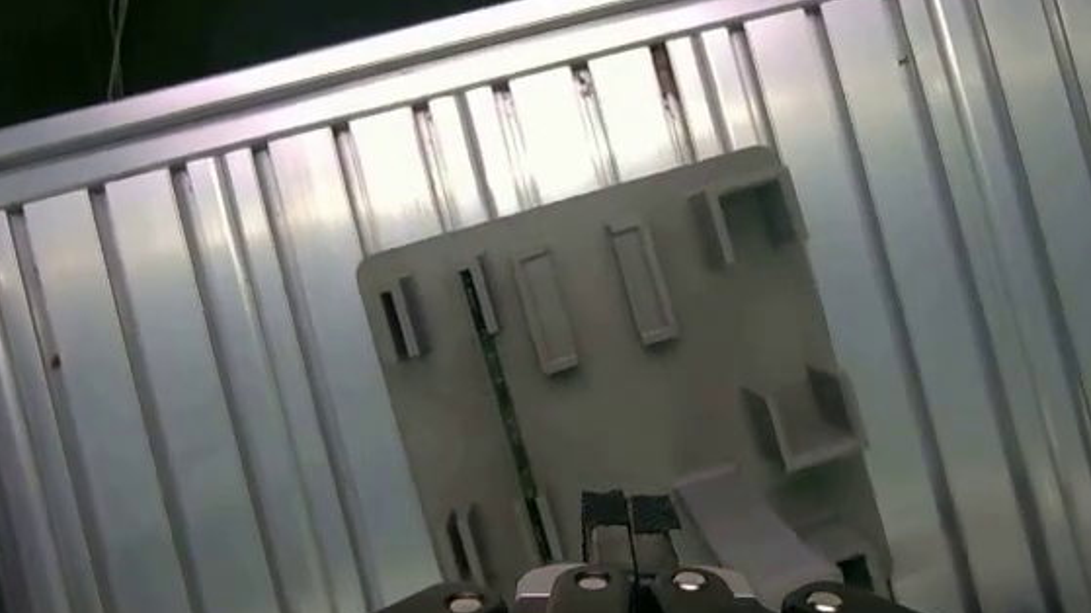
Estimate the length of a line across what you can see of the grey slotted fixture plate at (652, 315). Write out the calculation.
Actual span ≈ 20.5 cm
Edges: (415, 480), (834, 362)
Span in pixels = √((834 − 415)² + (480 − 362)²) = 435 px
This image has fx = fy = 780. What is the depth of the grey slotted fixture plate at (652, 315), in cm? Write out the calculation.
Depth = focal length × actual span ÷ span in pixels = 780 × 20.5 ÷ 435 = 36.8 cm
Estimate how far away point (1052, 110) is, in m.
0.384
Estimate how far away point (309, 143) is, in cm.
37.2
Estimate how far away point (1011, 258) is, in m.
0.380
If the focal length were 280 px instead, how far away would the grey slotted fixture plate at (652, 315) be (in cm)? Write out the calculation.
Depth = focal length × actual span ÷ span in pixels = 280 × 20.5 ÷ 435 = 13.2 cm
